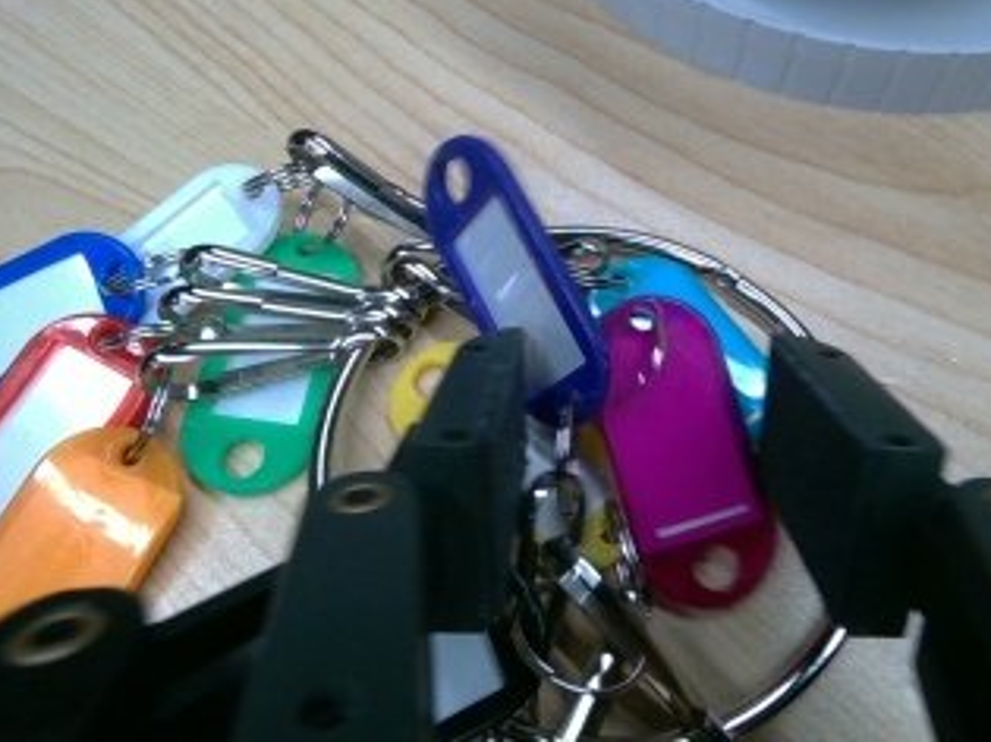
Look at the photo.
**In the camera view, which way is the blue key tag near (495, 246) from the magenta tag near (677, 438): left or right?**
Left

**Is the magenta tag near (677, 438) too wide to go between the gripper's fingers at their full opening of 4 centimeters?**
No

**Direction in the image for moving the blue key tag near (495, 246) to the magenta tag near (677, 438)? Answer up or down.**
Down

